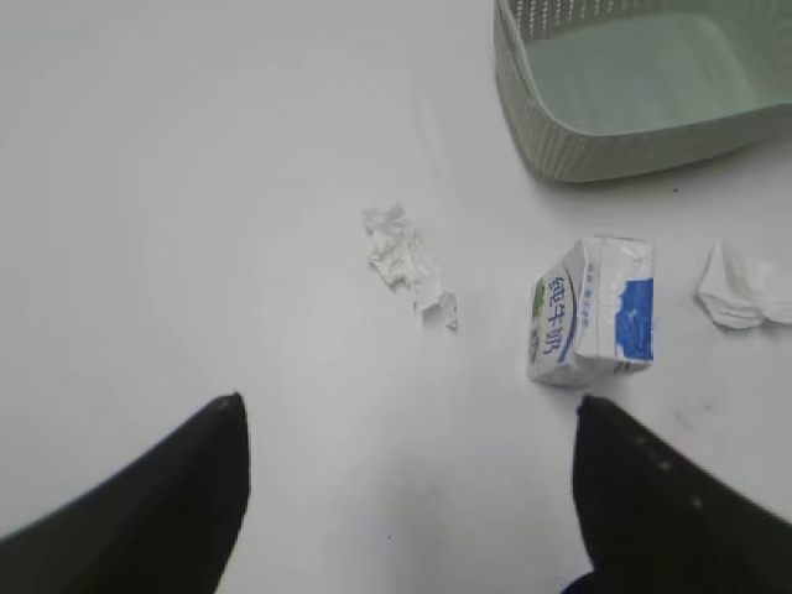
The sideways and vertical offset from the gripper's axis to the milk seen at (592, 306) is 9 centimeters right and 5 centimeters down.
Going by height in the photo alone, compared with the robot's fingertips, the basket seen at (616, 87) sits higher.
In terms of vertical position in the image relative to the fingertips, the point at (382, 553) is further down.
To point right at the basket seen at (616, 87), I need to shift 16 centimeters right and 5 centimeters up.
